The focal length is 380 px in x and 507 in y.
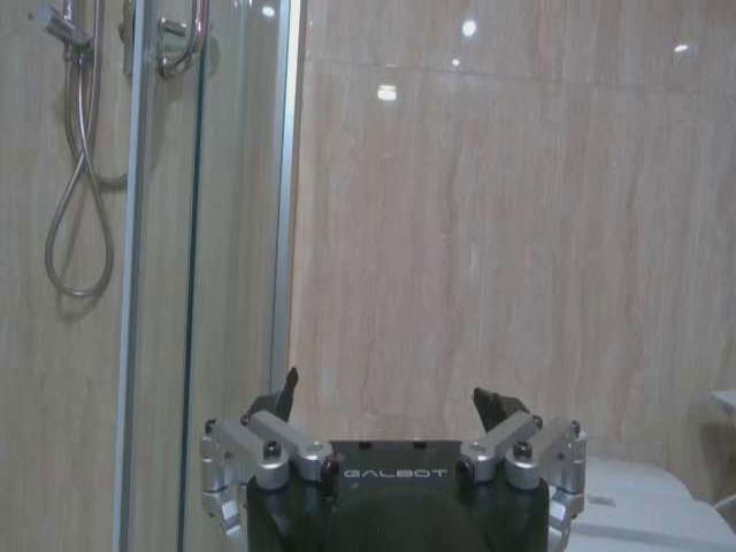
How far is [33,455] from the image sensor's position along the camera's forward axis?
842mm

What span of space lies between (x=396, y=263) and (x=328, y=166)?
0.733ft

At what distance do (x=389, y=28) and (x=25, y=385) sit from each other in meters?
1.023

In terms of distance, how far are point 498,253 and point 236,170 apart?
1.845 feet

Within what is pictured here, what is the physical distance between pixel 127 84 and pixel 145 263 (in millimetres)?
644

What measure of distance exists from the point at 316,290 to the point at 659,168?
79.2 cm

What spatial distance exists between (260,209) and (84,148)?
461 mm

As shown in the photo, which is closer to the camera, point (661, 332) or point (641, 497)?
point (641, 497)

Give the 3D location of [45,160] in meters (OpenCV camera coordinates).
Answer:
(-0.755, -0.213, 0.859)

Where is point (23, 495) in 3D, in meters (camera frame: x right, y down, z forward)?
(-0.779, 0.356, 0.836)

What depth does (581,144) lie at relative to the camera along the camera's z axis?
0.831 m

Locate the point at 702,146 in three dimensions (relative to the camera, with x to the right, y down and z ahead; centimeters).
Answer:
(73.5, -22.7, 82.1)

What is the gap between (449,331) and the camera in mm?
834

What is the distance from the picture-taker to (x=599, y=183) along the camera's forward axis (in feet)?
2.724

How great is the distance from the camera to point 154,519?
0.430m

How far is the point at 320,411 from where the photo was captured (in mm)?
822

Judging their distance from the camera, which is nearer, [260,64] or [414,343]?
[260,64]

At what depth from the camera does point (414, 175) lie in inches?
32.92

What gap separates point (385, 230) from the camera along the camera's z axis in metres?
0.835

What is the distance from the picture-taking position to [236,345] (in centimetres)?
65.2

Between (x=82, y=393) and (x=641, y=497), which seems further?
(x=82, y=393)
